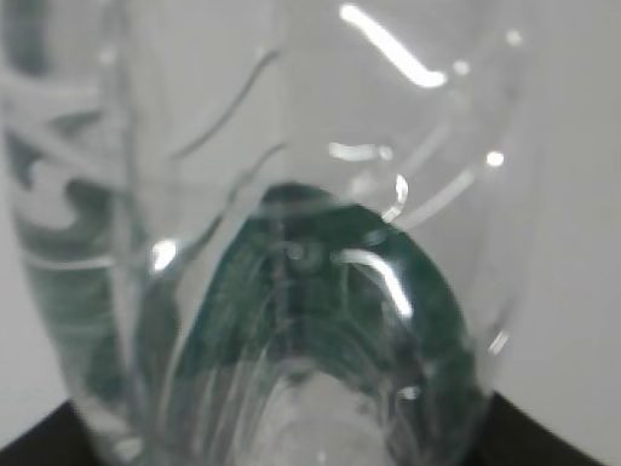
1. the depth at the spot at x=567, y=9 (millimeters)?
I'd say 323 millimeters.
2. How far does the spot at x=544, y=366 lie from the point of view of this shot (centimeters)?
About 31.3 centimeters.
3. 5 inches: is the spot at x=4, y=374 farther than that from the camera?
yes
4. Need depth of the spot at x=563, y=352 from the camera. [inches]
Looks like 12.3 inches.
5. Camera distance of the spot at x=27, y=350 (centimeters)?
30.1 centimeters from the camera.
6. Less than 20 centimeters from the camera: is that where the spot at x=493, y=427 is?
yes
